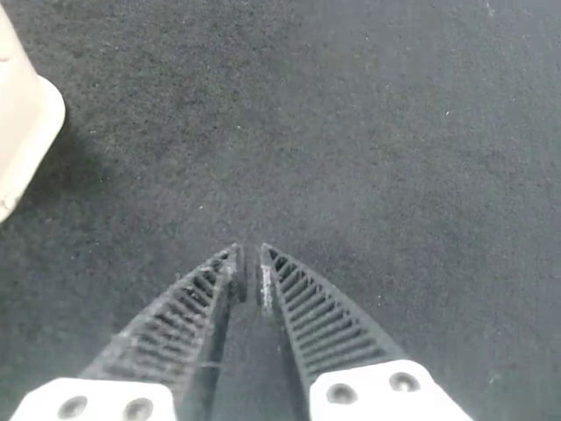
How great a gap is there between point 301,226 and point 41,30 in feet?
0.484

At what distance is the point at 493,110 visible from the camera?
0.751 ft

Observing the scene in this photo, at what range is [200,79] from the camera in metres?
0.192

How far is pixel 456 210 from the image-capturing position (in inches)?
7.97

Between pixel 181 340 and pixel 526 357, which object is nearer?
pixel 181 340

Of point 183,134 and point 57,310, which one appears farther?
point 183,134

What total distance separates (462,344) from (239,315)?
4.05 inches

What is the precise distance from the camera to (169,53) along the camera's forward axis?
0.192 metres

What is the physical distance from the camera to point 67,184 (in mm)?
163

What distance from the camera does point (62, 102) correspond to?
0.171 meters

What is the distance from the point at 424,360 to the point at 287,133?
0.394 ft

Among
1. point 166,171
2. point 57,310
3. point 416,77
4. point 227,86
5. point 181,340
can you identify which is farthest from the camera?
point 416,77

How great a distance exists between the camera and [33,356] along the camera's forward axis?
5.62 inches

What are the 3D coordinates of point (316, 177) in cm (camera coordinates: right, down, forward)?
(2.0, -1.3, 19.0)

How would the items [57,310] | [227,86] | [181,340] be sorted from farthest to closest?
[227,86] > [57,310] > [181,340]

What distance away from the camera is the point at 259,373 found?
6.21 inches

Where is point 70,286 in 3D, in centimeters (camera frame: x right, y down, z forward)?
(-7.8, 3.1, 15.2)

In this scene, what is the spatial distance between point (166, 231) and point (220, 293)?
0.065 m

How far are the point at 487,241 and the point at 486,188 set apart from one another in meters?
0.029

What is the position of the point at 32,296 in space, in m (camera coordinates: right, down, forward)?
(-0.090, 0.034, 0.148)

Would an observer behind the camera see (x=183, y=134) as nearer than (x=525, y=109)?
Yes

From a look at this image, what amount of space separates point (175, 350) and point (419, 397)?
5.0 cm

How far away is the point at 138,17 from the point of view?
0.637ft
